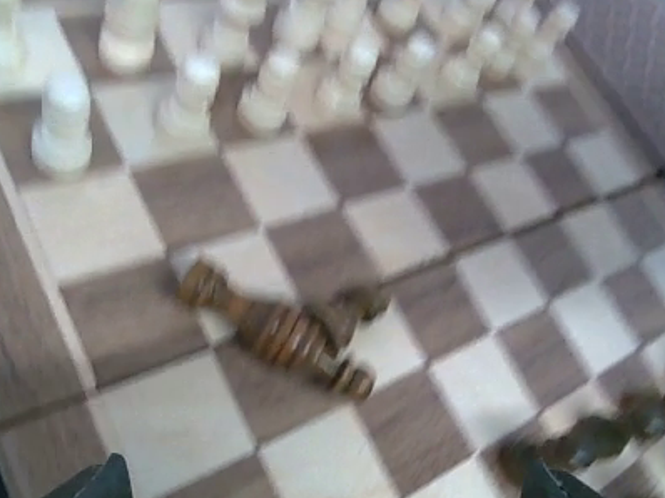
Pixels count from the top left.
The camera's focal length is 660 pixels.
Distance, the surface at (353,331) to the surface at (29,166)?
9.9 cm
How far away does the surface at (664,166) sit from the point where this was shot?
35.6 cm
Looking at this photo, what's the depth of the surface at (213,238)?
19.0 cm
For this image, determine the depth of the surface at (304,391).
17.9 cm
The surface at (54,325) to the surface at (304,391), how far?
6.7 cm
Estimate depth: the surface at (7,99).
18.4 cm
